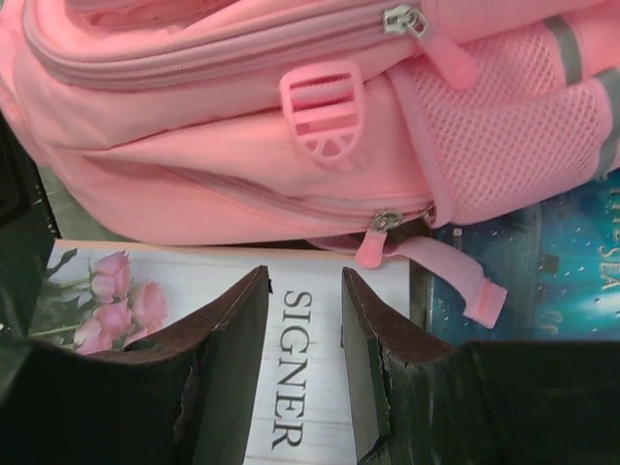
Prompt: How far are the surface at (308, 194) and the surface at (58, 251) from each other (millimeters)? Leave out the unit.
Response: 168

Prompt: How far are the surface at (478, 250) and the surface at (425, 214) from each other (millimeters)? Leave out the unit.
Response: 64

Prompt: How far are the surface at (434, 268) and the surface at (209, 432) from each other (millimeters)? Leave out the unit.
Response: 158

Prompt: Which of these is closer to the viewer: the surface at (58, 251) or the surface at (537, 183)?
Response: surface at (537, 183)

